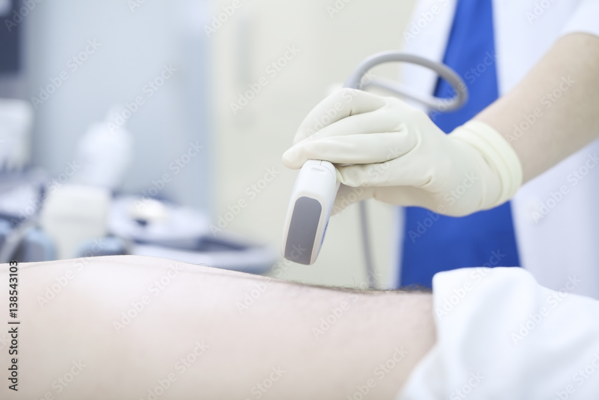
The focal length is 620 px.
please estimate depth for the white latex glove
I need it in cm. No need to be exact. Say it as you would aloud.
forty-eight centimetres

